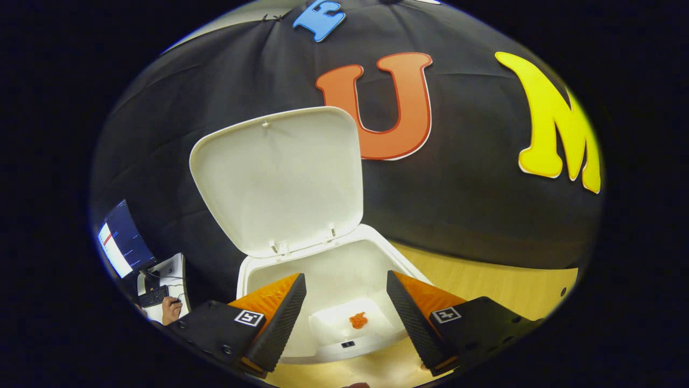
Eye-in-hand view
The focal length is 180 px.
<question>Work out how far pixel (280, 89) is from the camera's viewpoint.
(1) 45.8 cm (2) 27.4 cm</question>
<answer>1</answer>
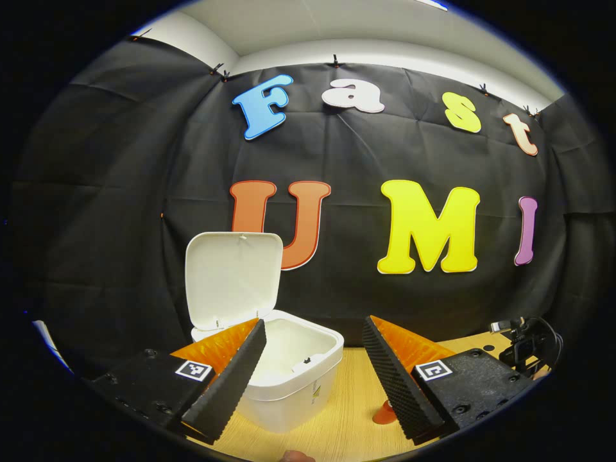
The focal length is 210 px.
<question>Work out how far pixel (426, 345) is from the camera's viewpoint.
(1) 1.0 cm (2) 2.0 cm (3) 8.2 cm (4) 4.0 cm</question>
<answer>3</answer>
